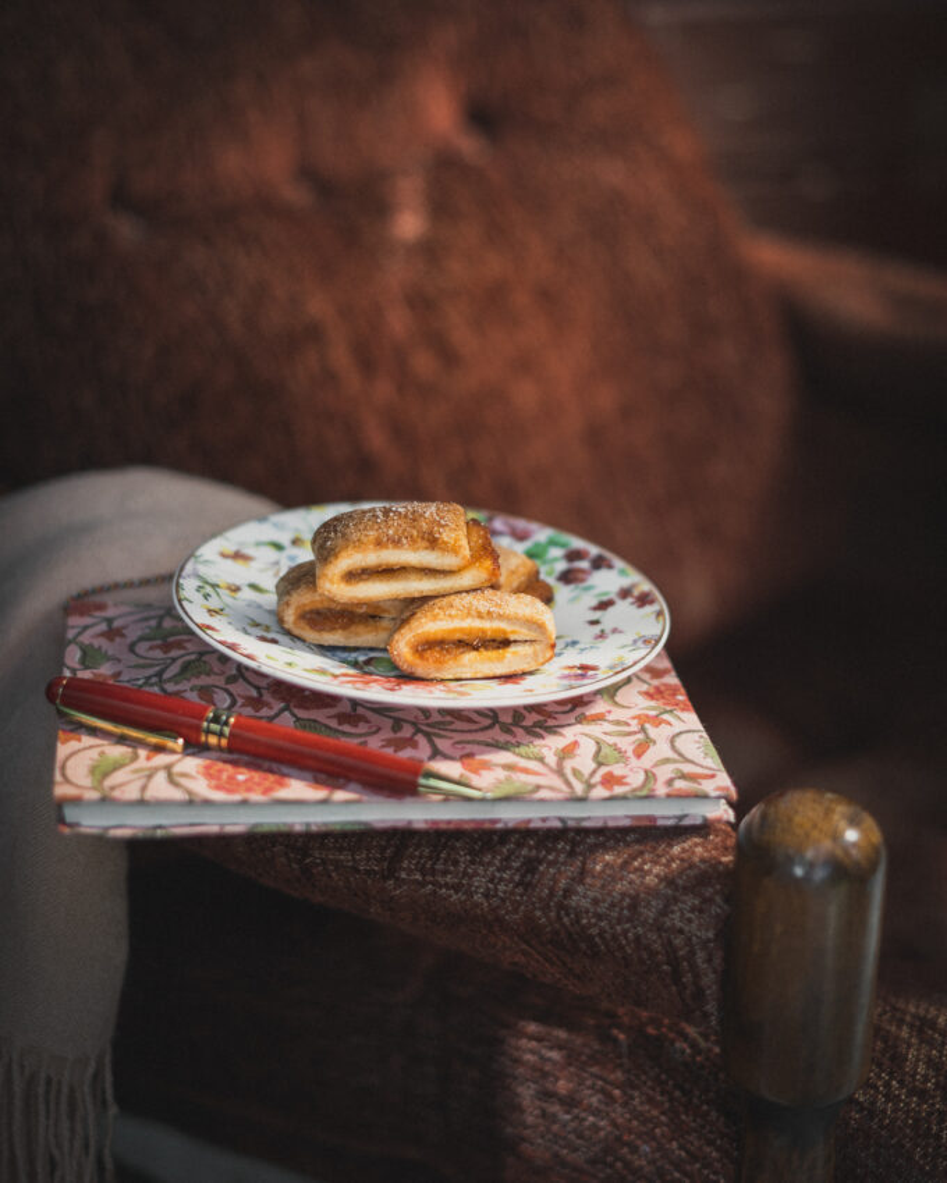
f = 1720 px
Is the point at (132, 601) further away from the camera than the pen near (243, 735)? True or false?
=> true
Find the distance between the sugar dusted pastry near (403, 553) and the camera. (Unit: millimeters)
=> Estimated at 550mm.
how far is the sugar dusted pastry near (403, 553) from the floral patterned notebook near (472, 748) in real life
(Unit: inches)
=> It's about 2.7in.
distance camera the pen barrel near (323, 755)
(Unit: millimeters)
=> 506mm from the camera.
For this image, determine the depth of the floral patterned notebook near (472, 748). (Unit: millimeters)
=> Estimated at 529mm.
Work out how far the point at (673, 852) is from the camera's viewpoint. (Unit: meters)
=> I'd estimate 0.518m.
